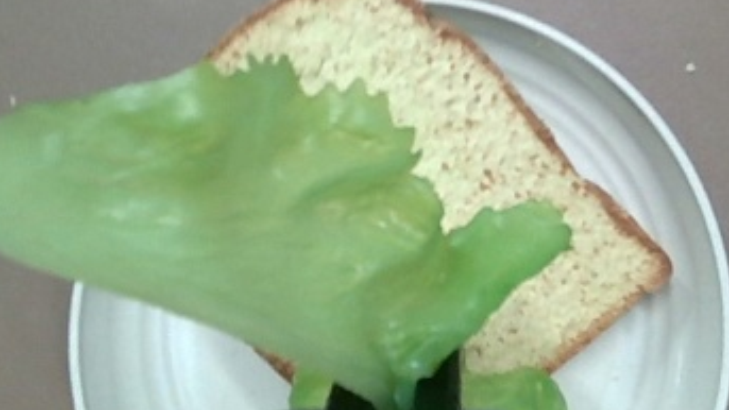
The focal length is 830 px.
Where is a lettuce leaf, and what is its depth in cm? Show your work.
Pixel: (256, 207)
Opposite edges: (168, 308), (269, 63)
Size in the image = sqrt((269 - 168)^2 + (308 - 63)^2) = 265 px
Physical size ≈ 4.3 cm
Depth = focal length * physical size / size in the image = 830 * 4.3 / 265 = 13.5 cm
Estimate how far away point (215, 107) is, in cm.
13.0
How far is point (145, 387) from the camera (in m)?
0.253
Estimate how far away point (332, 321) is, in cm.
13.3
